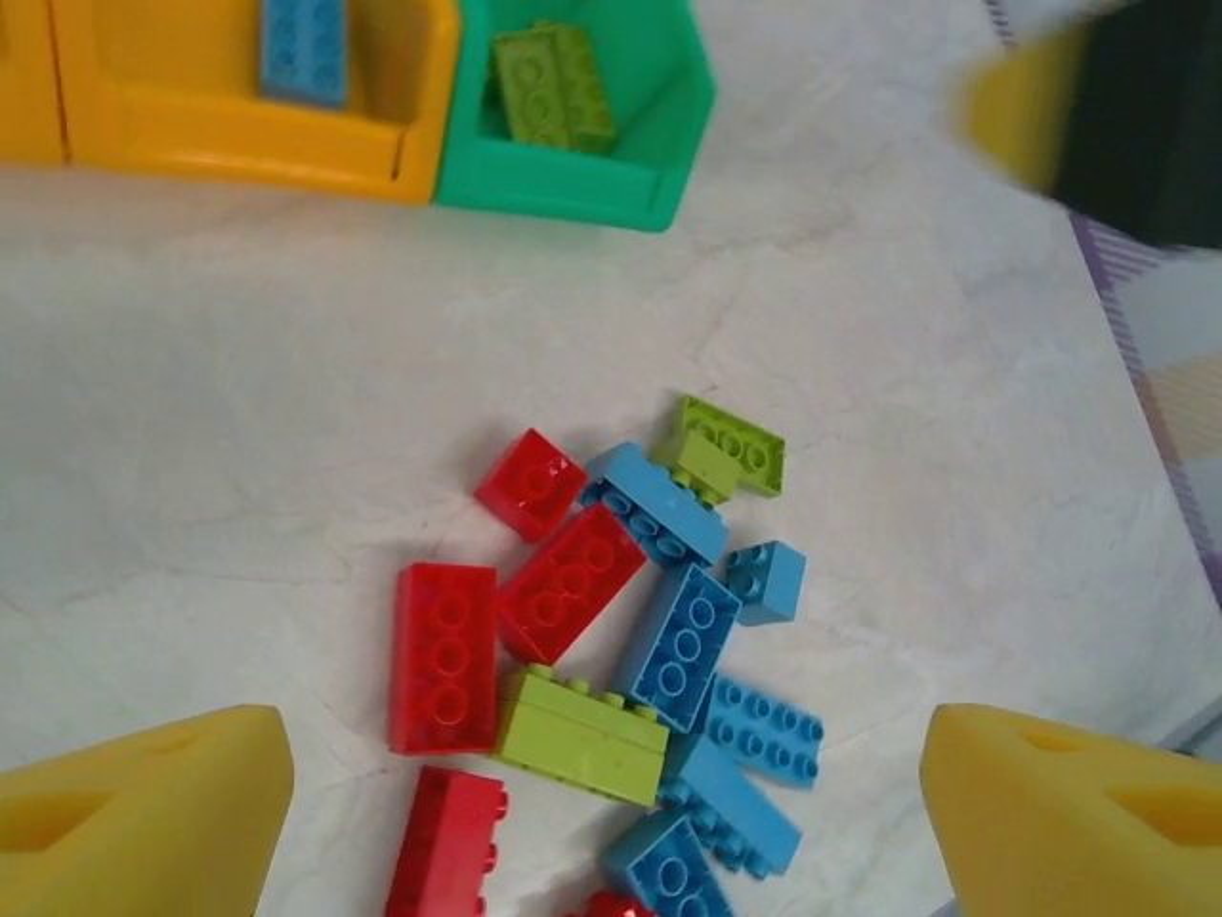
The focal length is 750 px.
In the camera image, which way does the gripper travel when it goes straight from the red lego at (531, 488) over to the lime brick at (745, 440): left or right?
right
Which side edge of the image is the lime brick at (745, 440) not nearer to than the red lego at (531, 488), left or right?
left
